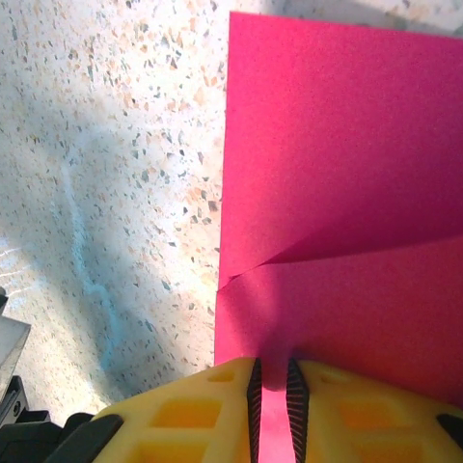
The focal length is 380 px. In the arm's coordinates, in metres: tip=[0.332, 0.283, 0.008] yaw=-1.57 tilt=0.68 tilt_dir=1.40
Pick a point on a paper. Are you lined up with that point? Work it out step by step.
Paper: at (400, 207)
Going straight down, the gripper lands at: (278, 375)
Error right in the image ≈ 0.027 m
Error up in the image ≈ 0.047 m
Image right, in the arm's axes = (cos(yaw), sin(yaw)) = (cos(-1.57), sin(-1.57)) = (0.001, -1.000)
Image up, in the arm's axes = (-sin(yaw), cos(yaw)) = (1.000, 0.001)
Move = error right × image right + error up × image up = 0.027 × (0.001, -1.000) + 0.047 × (1.000, 0.001) = (0.047, -0.027) m
New position = tip + move = (0.332, 0.283) + (0.047, -0.027) = (0.379, 0.256) m
Length of the move = √(0.047² + (-0.027)²) = 0.054 m
Lined up (within 0.02 m)? 0.054 ≥ 0.02, so no
